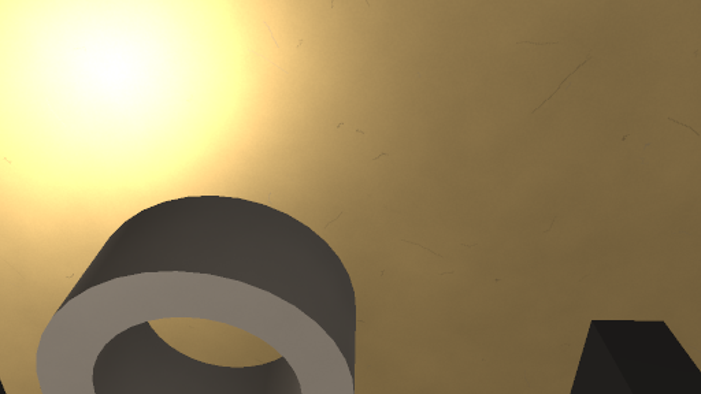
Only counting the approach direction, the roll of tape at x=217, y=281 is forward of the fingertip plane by 7.4 cm.
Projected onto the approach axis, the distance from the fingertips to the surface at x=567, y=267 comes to 12.2 cm.
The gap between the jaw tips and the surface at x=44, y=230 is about 17.7 cm.
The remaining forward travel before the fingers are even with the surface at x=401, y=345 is 12.4 cm.
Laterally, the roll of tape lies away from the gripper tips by 3.4 cm to the left.
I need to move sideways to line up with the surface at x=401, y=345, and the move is 3.0 cm to the right.
